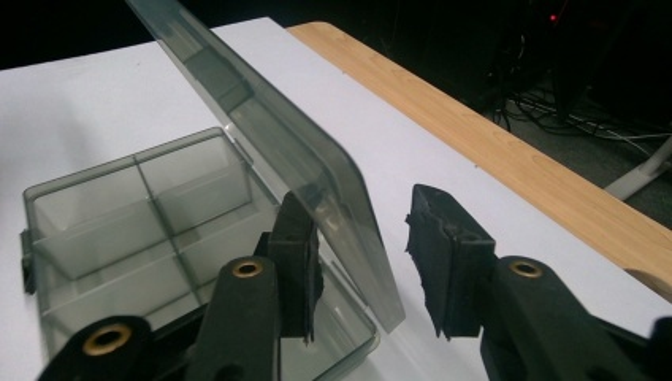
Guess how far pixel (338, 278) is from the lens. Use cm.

18.3 cm

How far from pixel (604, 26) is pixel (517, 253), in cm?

174.8 cm

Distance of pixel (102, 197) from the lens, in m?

0.244 m

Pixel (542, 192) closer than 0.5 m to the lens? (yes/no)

yes

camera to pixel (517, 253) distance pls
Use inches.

9.7 in

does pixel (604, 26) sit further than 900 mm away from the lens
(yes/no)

yes

